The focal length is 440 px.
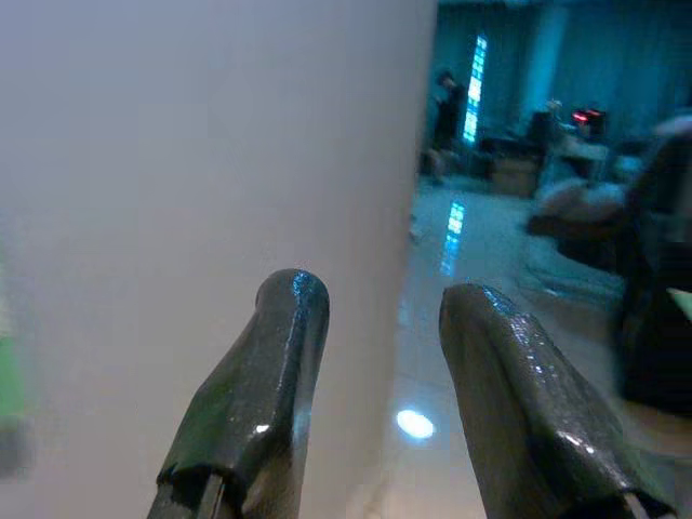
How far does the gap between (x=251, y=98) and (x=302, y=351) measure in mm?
322

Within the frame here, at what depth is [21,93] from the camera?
0.21m

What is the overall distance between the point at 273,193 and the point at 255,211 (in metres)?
0.03

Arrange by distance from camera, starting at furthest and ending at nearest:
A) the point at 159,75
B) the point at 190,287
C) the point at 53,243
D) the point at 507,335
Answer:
the point at 190,287 > the point at 159,75 > the point at 53,243 > the point at 507,335

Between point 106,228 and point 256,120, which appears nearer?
point 106,228

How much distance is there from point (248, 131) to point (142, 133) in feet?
0.33

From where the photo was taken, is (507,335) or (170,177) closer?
(507,335)

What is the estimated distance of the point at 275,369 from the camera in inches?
2.56

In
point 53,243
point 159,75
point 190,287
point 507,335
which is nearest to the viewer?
point 507,335

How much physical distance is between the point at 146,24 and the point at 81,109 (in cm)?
6.8

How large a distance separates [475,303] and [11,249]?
0.23 meters

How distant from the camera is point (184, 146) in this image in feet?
0.99

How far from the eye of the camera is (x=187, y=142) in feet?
0.99

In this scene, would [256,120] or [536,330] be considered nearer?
[536,330]

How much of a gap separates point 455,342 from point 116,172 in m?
0.24

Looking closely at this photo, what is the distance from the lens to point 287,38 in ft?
1.23

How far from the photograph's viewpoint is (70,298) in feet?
0.81

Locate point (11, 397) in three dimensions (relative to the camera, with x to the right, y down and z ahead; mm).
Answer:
(-178, 72, 226)

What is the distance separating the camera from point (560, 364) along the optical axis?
0.07 m

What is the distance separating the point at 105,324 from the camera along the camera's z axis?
0.889 ft

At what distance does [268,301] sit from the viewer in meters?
0.08

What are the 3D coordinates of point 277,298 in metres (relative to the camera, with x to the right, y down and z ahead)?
(-0.014, 0.007, 0.082)

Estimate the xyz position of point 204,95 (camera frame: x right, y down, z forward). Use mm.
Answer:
(-104, -116, 308)
